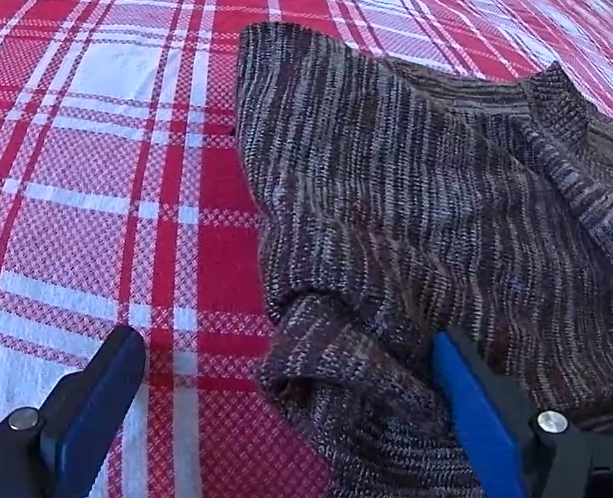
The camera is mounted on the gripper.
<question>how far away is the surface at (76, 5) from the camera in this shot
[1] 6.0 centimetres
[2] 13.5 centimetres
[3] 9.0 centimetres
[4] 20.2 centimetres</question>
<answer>[4] 20.2 centimetres</answer>
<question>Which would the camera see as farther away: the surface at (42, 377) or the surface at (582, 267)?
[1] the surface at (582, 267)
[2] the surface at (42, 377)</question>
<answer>[1] the surface at (582, 267)</answer>
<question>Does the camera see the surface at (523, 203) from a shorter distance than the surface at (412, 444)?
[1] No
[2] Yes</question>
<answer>[1] No</answer>
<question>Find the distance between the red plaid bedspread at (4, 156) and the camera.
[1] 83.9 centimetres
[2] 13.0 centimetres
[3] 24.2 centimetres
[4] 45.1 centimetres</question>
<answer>[2] 13.0 centimetres</answer>
